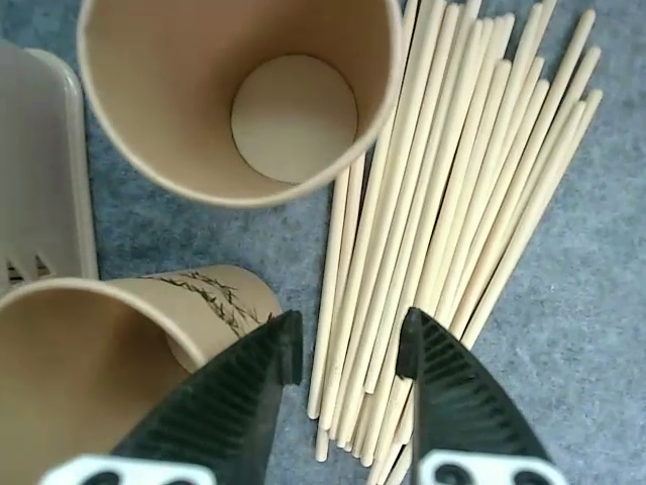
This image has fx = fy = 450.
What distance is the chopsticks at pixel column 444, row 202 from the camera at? 19.0 centimetres
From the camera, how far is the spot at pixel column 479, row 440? 8.2 centimetres
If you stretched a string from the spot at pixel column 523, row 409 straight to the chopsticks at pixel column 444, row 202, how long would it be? 10.3 centimetres
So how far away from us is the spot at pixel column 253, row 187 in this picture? 13.2 centimetres
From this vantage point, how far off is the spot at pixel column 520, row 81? 18.9 centimetres
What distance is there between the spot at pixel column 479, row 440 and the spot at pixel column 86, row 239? 16.7 centimetres
